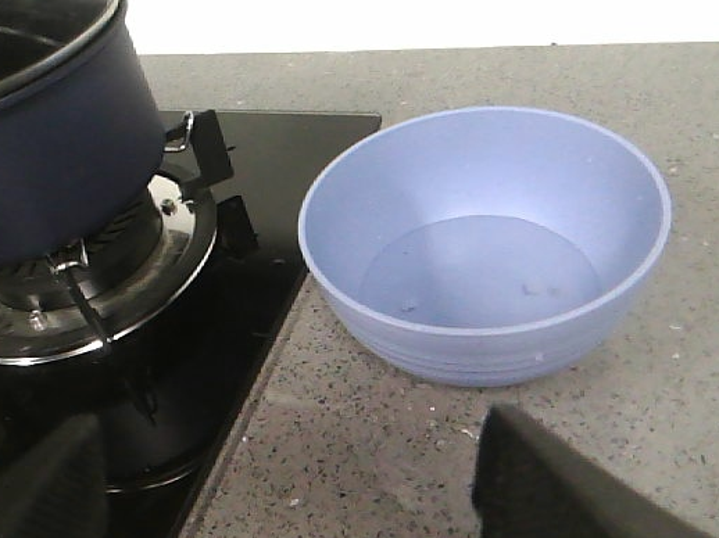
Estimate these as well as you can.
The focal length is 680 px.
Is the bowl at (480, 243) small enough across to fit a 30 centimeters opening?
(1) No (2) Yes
2
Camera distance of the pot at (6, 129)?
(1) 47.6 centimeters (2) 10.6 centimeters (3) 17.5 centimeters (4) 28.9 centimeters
4
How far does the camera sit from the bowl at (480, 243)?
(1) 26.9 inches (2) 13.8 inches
2
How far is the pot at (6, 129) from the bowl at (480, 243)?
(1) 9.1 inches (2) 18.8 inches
1
